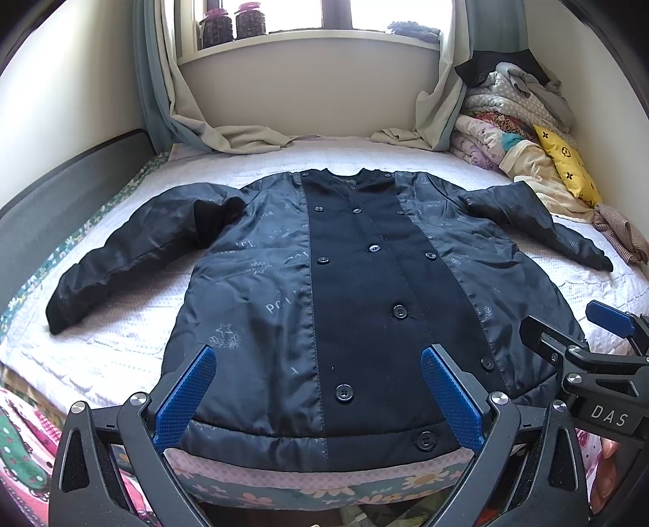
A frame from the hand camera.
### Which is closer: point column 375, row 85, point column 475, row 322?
point column 475, row 322

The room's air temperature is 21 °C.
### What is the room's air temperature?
21 °C

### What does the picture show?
A dark buttoned jacket is spread out on a bed below a window, with gripper jaws with blue pads in the foreground and a pile of folded fabrics at the right.

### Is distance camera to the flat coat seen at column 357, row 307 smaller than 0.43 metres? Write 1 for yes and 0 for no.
1

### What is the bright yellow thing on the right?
It looks like a yellow patterned cloth or small pillow resting against a pile of folded fabrics.

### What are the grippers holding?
Nothing; their jaws are open.

